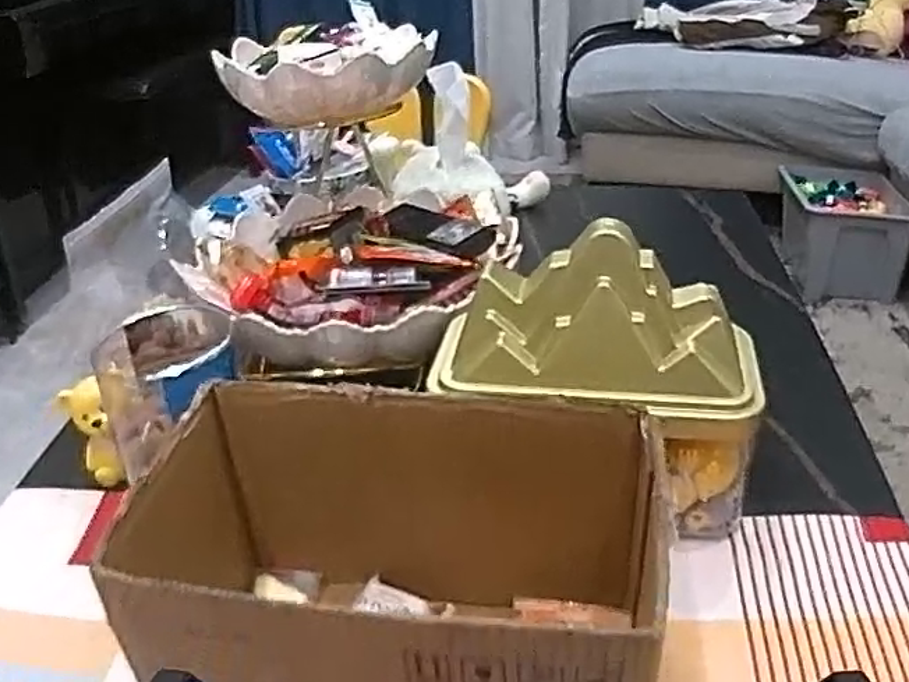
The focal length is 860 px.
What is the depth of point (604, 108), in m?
1.90
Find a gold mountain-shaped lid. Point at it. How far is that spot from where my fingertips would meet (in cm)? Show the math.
Where the fingertips would meet: pixel (517, 674), depth ≈ 12.9 cm
Gold mountain-shaped lid: pixel (600, 322), depth ≈ 50.5 cm
Ahead = object depth − fingertip depth = 50.5 − 12.9 = 37.6 cm
Right of the fingertips ≈ 5.2 cm
Down from the fingertips ≈ -10.4 cm
Straight-line distance = √(ahead² + right² + down²) = √(37.6² + 5.2² + (-10.4)²) = 39.4 cm
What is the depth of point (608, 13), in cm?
250.1
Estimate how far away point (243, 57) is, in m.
0.71
